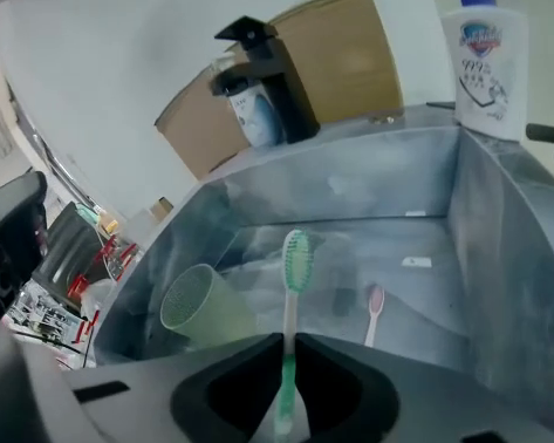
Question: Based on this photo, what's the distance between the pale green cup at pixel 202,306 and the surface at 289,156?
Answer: 8.4 in

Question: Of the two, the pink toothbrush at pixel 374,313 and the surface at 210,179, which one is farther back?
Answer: the surface at 210,179

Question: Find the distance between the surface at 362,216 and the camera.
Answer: 10.3 in

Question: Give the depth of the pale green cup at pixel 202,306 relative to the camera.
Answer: 6.3 in

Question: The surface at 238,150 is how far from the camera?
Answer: 16.9 in

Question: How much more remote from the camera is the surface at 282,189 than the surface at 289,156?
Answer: 1.9 in

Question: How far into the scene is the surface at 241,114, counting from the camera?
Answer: 10.8 in

